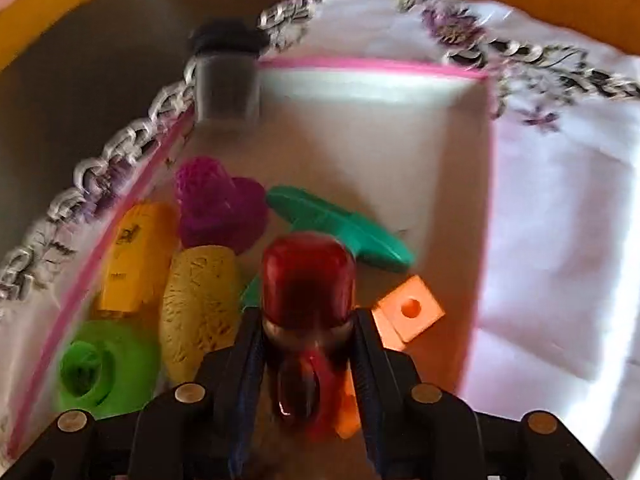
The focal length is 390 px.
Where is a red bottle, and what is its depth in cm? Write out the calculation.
Position in the image: (309, 271)
Endpoints: (266, 334), (349, 334)
Apparent size = 349 − 266 = 83 px
Actual size ≈ 2.4 cm
Distance = focal length × actual size ÷ apparent size = 390 × 2.4 ÷ 83 = 11.3 cm
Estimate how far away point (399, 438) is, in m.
0.070
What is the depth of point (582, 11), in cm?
28.0
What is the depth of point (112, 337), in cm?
15.4
